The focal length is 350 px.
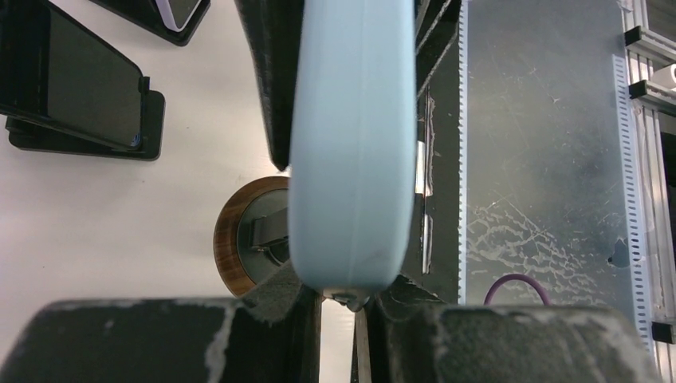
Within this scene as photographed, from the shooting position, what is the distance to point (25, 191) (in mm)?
293

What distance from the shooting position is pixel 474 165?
474 millimetres

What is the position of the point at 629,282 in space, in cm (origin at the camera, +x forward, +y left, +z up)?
(55.2, -46.3, -14.4)

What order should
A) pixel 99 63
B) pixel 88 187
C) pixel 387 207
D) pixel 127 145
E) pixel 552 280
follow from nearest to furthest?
pixel 387 207, pixel 99 63, pixel 127 145, pixel 88 187, pixel 552 280

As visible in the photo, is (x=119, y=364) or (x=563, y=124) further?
(x=563, y=124)

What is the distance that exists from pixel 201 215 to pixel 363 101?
1.038 feet

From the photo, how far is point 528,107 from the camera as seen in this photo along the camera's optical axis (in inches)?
21.03

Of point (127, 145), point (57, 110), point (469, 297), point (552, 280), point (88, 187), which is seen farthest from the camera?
point (552, 280)

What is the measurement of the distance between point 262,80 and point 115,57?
225 mm

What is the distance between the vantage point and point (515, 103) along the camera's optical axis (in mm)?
524

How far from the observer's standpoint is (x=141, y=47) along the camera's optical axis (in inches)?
13.61

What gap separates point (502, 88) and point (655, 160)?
0.373 meters

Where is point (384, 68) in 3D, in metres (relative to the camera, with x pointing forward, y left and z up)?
(0.064, -0.008, 0.023)

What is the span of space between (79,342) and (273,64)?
3.90 inches

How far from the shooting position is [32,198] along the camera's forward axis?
0.966ft

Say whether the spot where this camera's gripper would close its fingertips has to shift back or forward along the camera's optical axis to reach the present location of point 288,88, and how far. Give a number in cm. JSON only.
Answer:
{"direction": "back", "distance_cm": 3.0}

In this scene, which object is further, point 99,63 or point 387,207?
point 99,63

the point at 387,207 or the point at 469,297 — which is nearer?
the point at 387,207

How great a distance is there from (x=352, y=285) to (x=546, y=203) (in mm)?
539

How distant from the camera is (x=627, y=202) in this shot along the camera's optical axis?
1.920 ft

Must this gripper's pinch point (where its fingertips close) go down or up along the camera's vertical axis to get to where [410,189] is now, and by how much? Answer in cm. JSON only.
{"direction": "up", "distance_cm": 1.9}

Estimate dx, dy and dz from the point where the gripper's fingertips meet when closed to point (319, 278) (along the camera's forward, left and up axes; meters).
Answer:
(-0.084, 0.003, 0.002)

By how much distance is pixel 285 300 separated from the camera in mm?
75

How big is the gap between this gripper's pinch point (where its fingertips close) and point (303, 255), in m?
0.086

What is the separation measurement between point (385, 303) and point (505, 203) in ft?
1.528

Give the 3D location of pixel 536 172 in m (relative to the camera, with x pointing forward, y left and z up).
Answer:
(0.516, -0.291, 0.030)

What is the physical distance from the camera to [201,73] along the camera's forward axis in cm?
36.3
